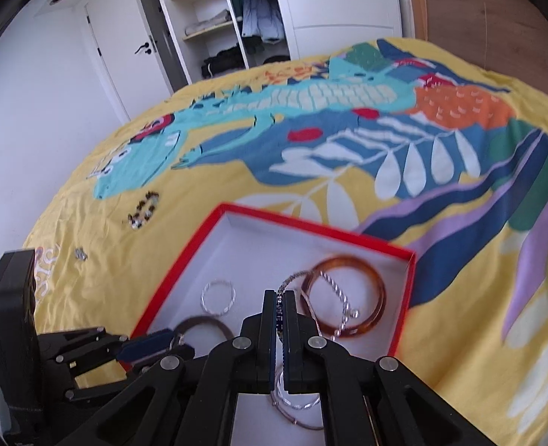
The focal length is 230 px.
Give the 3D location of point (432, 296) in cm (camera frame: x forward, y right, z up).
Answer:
(15.9, 13.9, -6.2)

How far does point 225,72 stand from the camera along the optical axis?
4.383ft

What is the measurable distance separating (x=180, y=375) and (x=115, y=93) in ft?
8.771

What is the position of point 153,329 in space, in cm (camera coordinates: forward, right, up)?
(19.1, -12.2, -10.4)

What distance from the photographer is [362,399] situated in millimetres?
46

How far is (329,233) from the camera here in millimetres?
203

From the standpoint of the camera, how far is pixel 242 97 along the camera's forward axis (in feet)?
2.064

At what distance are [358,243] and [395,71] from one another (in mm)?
633

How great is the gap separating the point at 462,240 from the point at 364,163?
0.165 metres

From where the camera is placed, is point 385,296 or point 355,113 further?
point 355,113

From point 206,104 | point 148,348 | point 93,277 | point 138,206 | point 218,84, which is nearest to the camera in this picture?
point 148,348

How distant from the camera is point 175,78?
1.500 meters

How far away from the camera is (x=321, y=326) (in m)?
0.171

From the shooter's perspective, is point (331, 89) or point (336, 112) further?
point (331, 89)

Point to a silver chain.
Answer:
[292, 280]

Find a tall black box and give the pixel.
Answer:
[10, 320]

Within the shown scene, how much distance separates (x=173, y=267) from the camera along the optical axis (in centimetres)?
20.9

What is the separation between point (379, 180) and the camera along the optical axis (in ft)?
0.873

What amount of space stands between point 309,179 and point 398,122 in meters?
0.237

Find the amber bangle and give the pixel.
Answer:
(369, 272)
